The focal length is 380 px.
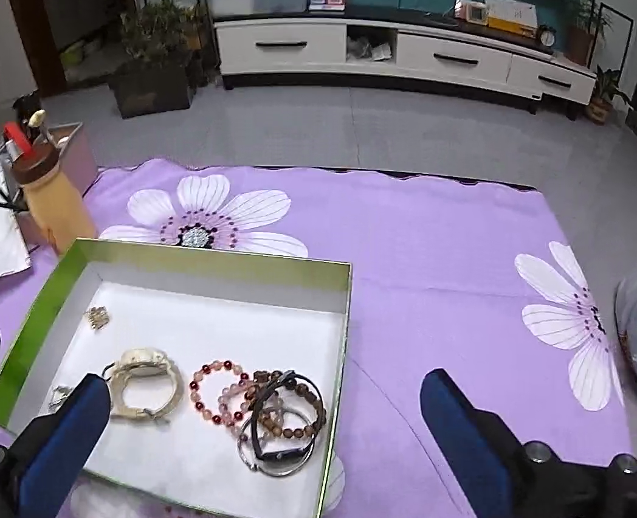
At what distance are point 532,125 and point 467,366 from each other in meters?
1.817

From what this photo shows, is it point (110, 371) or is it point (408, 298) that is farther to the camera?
point (408, 298)

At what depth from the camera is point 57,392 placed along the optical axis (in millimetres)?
281

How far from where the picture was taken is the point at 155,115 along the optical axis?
62.47 inches

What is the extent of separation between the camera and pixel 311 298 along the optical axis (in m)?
0.343

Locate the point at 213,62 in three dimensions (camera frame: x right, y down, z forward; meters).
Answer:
(-0.530, -1.062, 1.753)

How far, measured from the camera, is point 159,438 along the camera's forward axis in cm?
26.7

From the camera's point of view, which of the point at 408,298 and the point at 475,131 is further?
the point at 475,131

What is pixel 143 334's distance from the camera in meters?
0.334

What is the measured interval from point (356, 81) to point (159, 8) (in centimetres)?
106.3

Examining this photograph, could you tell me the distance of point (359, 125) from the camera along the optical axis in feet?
4.893

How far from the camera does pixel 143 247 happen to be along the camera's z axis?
317 millimetres

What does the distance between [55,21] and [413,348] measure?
128.62 inches

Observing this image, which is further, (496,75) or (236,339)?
(496,75)

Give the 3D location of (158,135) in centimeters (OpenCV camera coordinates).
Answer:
(-67.6, -54.4, 145.3)

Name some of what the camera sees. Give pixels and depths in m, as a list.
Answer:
- flat green box (213, 258): 0.319 m

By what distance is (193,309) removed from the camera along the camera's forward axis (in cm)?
35.5

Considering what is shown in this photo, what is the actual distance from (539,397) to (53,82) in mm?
3013
